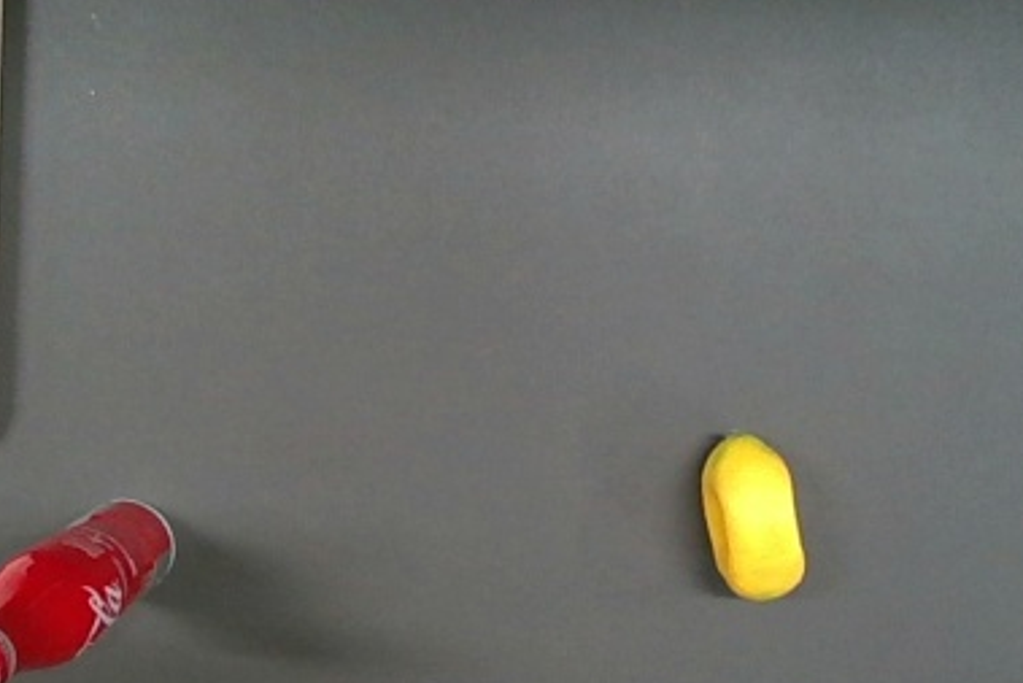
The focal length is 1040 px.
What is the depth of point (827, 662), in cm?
57.1
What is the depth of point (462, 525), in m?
0.557
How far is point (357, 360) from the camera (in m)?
0.539
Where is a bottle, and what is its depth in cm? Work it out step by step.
Location: (47, 606)
Edge pixels: (8, 565), (88, 649)
Apparent span = sqrt((88 - 8)^2 + (649 - 565)^2) = 116 px
Physical span ≈ 5.0 cm
Depth = focal length * physical span / apparent span = 1040 * 5.0 / 116 = 44.8 cm
